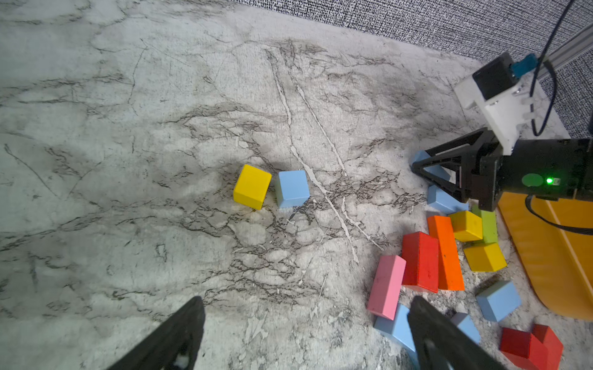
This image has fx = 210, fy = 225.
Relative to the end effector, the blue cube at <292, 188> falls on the left.
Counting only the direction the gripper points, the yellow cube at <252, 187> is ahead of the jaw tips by 11.6 cm.
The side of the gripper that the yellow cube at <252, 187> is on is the left.
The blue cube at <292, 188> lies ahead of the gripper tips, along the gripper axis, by 12.6 cm.
